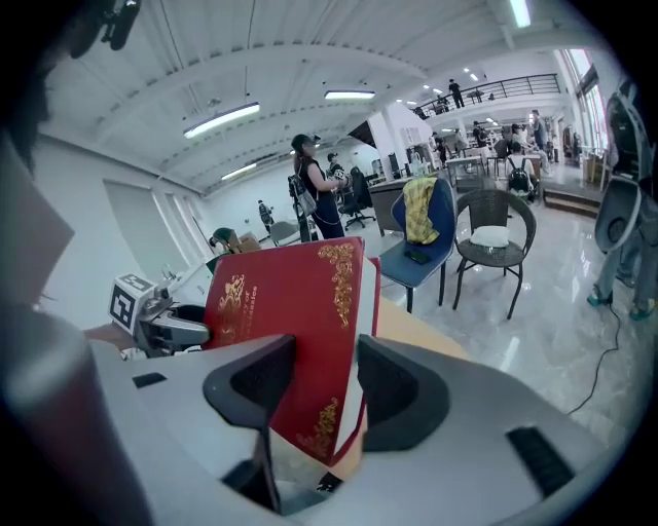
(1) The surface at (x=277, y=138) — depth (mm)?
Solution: 3731
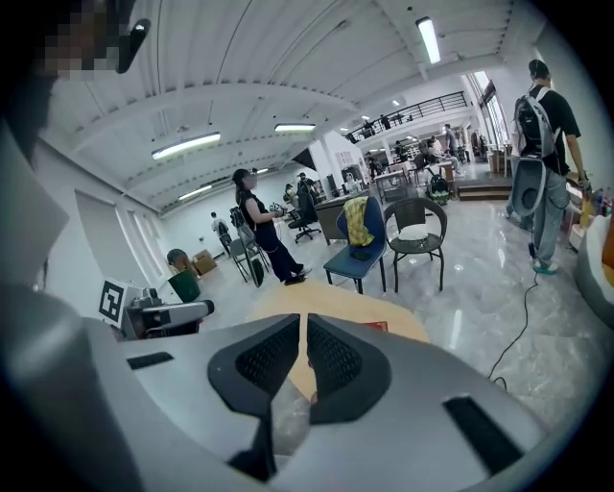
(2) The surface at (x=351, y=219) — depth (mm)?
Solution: 1166
